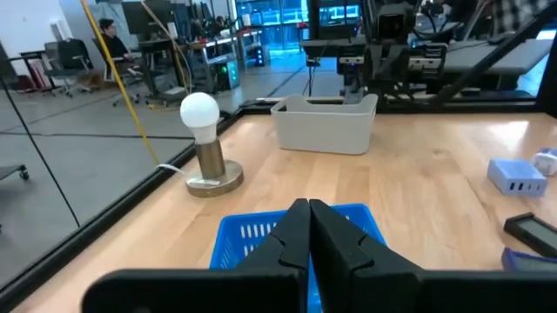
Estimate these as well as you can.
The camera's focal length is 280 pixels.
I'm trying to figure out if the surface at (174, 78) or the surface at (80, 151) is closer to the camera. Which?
The surface at (80, 151).
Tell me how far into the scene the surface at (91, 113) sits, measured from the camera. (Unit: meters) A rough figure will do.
Close to 4.33 m.
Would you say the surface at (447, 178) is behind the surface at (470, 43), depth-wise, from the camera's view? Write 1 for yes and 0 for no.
0
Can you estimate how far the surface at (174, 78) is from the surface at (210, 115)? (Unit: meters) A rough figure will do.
roughly 4.80 m
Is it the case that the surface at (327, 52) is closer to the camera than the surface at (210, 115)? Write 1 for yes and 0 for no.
0
